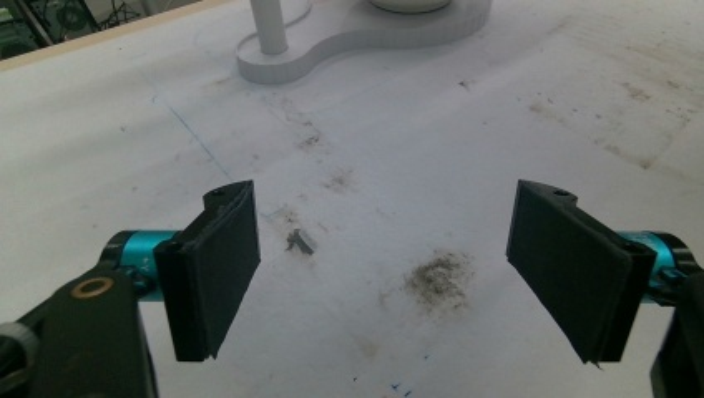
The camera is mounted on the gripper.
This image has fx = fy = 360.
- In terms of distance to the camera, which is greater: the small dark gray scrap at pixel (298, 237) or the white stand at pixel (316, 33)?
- The white stand
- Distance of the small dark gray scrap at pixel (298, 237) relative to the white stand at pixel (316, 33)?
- 7.2 inches
